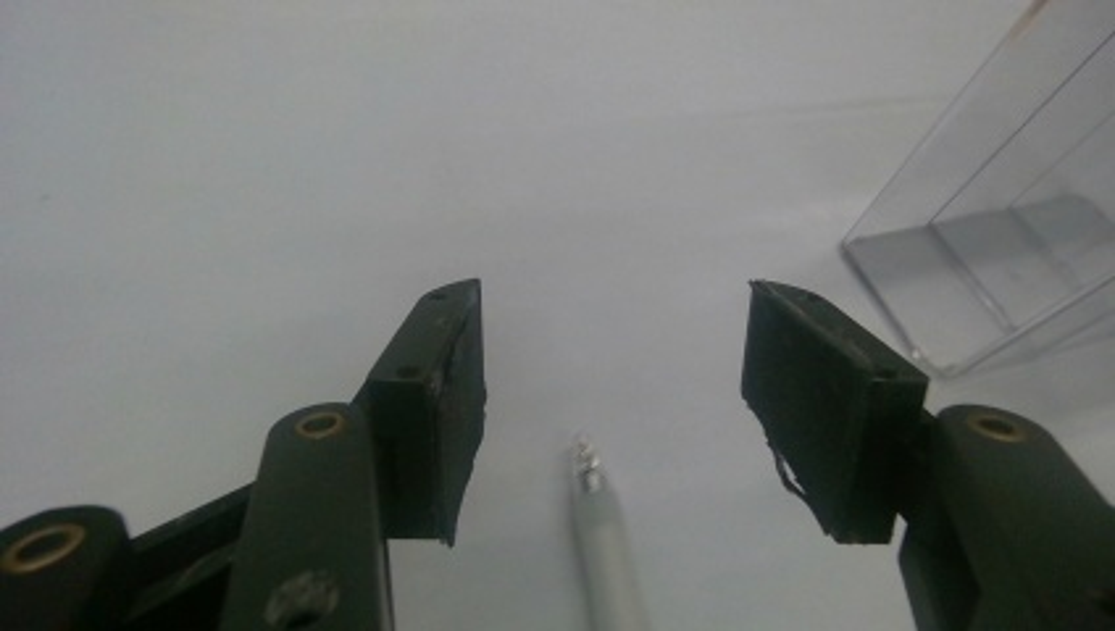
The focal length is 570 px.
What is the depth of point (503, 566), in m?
0.133
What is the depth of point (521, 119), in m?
0.223
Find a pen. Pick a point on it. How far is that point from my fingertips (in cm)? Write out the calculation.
Where the fingertips would meet: pixel (608, 326), depth ≈ 11.2 cm
Pen: pixel (616, 608), depth ≈ 13.1 cm
Ahead = object depth − fingertip depth = 13.1 − 11.2 = 1.9 cm
Right of the fingertips ≈ 0.4 cm
Down from the fingertips ≈ 6.5 cm
Distance = √(ahead² + right² + down²) = √(1.9² + 0.4² + 6.5²) = 6.8 cm
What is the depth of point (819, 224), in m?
0.209
